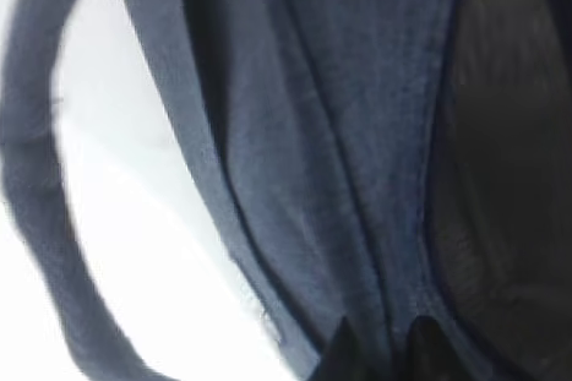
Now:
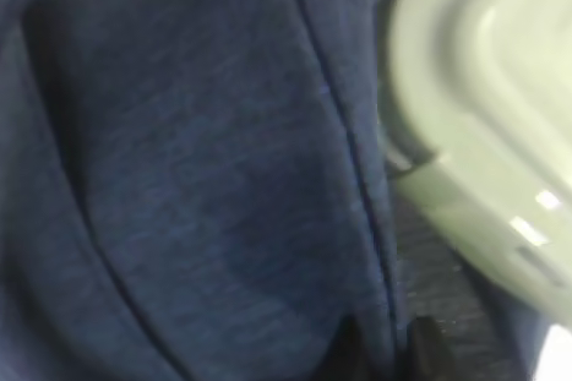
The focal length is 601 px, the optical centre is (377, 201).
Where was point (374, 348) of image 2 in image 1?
on the gripper
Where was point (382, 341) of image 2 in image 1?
on the gripper
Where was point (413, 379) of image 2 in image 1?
on the gripper
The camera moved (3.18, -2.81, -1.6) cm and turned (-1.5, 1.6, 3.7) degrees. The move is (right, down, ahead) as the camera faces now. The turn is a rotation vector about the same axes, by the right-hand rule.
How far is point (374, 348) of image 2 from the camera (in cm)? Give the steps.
Match in image 1: it moves with the camera, so can't triangulate
Depth ≈ 10.2 cm
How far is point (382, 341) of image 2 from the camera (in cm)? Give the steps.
Match in image 1: it moves with the camera, so can't triangulate
Depth ≈ 10.3 cm
